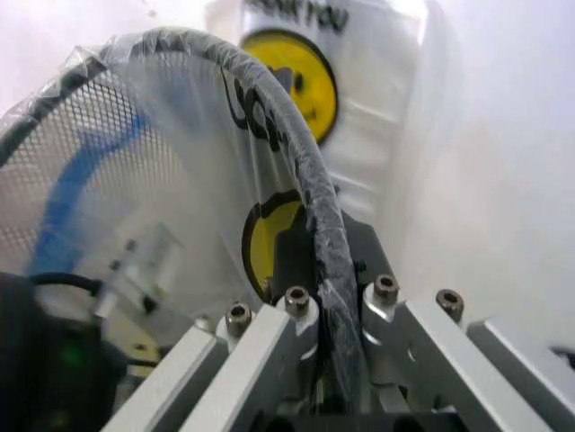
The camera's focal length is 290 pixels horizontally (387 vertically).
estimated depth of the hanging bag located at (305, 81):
35.9 cm
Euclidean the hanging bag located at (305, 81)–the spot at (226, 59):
24.7 cm
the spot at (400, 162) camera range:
38.8 cm
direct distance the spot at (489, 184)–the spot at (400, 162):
10.8 cm
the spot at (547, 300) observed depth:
38.2 cm
